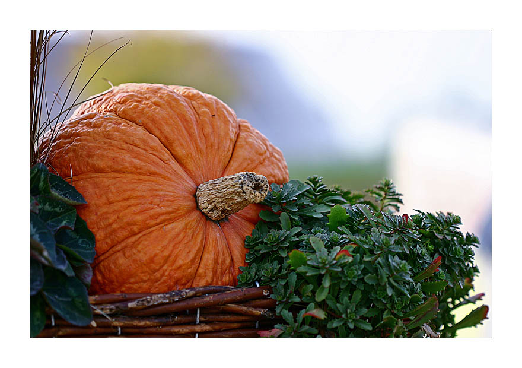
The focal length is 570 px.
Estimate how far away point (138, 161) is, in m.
0.62
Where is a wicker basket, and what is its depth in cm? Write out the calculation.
Location: (174, 314)
Edge pixels: (46, 323), (274, 307)
Size in the image = √((274 - 46)² + (323 - 307)²) = 229 px
Physical size ≈ 22.7 cm
Depth = focal length · physical size / size in the image = 570 · 22.7 / 229 = 56.5 cm
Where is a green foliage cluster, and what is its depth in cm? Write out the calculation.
Location: (360, 263)
Edge pixels: (245, 240), (481, 294)
Size in the image = √((481 - 245)² + (294 - 240)²) = 242 px
Physical size ≈ 25.6 cm
Depth = focal length · physical size / size in the image = 570 · 25.6 / 242 = 60.3 cm
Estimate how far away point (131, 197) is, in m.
0.61
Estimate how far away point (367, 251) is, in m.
0.55
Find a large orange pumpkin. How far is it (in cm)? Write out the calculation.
Location: (159, 184)
Edge pixels: (124, 85), (197, 284)
Size in the image = √((197 - 124)² + (284 - 85)²) = 212 px
Physical size ≈ 23.8 cm
Depth = focal length · physical size / size in the image = 570 · 23.8 / 212 = 64.0 cm
